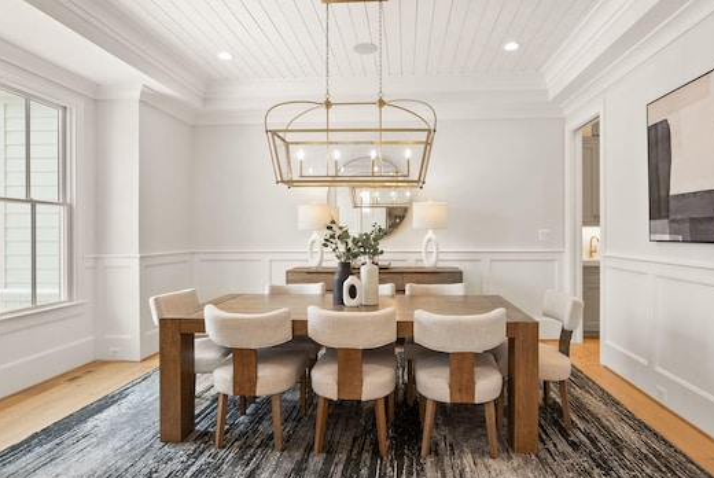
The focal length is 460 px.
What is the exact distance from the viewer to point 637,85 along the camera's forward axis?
138 inches

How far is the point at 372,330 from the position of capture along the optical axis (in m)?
2.38

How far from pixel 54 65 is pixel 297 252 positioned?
2.92m

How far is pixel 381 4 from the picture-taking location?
3286 mm

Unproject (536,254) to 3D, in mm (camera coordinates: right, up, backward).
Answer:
(1993, -173, -5196)

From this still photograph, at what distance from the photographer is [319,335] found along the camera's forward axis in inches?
96.0

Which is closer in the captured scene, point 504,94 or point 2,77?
point 2,77

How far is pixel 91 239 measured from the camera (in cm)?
432

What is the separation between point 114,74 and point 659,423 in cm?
488

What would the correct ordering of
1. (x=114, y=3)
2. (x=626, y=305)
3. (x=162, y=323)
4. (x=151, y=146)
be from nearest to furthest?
(x=162, y=323)
(x=114, y=3)
(x=626, y=305)
(x=151, y=146)

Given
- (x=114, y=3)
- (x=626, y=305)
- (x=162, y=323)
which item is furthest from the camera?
(x=626, y=305)

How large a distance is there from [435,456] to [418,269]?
8.03 ft

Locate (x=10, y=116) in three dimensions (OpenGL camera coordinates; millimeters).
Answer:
(-2707, 960, -3538)

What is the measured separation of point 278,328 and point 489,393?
1156mm

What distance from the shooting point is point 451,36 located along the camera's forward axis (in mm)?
3850

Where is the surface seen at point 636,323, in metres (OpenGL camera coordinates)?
(2.15, -0.65, -3.62)

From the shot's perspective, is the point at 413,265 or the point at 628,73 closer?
the point at 628,73

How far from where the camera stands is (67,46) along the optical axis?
3.31m

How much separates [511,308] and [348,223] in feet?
8.80

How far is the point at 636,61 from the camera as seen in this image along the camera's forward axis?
3467mm

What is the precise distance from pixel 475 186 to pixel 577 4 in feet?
7.29

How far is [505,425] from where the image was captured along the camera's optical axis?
2.91 m

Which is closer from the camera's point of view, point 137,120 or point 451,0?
point 451,0
